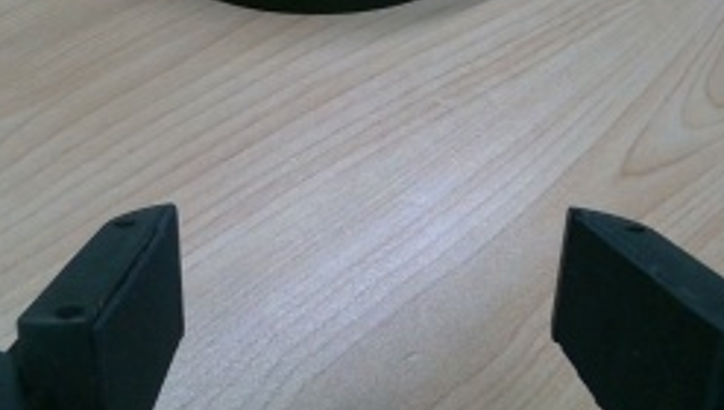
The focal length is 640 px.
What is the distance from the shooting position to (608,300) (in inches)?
3.55

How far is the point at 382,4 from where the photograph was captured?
0.225 meters

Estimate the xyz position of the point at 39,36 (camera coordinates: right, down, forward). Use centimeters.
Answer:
(-10.8, -5.7, 20.5)

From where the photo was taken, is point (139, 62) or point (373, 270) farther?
point (139, 62)

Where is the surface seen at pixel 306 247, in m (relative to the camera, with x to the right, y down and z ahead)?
(-0.014, 0.011, 0.159)

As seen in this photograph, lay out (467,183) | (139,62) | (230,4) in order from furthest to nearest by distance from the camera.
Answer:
(230,4), (139,62), (467,183)

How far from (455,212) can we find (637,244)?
8.2 cm

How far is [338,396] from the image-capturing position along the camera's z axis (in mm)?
135

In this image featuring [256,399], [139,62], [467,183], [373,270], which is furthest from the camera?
[139,62]

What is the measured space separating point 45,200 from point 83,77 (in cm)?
5.0

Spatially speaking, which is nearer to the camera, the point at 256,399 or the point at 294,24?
the point at 256,399

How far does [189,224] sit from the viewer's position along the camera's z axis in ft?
0.528

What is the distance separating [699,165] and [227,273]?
13.5 cm

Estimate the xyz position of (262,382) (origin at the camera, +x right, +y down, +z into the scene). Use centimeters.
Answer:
(-2.2, 3.8, 13.6)

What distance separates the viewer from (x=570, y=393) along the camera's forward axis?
5.53 inches

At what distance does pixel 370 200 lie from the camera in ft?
0.560

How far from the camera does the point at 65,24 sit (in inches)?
8.24

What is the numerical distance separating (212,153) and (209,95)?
25mm

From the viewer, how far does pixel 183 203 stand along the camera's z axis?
6.49 inches

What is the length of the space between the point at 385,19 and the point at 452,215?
8.7cm

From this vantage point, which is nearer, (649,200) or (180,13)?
(649,200)

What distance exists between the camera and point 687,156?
190 millimetres

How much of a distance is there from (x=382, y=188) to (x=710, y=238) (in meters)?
0.085
